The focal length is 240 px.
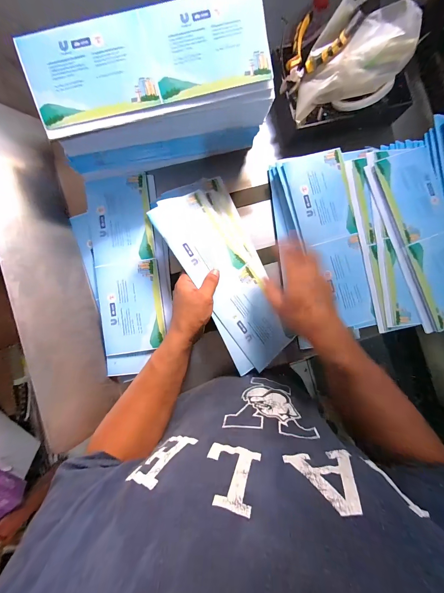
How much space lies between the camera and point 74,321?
16.07 inches

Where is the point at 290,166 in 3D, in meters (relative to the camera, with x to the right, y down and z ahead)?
(0.119, -0.226, 0.413)

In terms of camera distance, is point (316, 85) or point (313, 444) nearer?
point (313, 444)

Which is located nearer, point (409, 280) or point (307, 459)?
point (307, 459)

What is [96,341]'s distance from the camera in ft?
1.400

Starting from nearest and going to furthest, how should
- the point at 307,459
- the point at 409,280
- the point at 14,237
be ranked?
the point at 307,459, the point at 14,237, the point at 409,280

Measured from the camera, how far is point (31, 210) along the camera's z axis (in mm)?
396

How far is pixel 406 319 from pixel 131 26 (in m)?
0.590

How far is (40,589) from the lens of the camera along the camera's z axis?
0.170 m

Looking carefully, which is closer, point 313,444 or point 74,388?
point 313,444

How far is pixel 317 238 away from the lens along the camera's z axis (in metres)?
0.420

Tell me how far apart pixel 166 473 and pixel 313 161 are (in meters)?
0.488

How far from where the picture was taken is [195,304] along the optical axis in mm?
351

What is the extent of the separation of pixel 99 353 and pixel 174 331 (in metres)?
0.168

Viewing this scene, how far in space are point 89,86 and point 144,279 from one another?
267 millimetres

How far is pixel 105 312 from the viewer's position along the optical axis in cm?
42.6

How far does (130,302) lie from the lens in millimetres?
423

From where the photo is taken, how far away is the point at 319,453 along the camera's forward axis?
0.237m

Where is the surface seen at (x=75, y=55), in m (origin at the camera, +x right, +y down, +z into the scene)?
(-0.181, -0.298, 0.294)

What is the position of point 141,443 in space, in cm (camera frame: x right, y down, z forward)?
(-10.7, 19.5, 33.2)

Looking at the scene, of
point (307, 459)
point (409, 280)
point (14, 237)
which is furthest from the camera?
point (409, 280)

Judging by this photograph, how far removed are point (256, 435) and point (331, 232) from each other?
13.47 inches

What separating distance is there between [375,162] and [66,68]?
475 mm
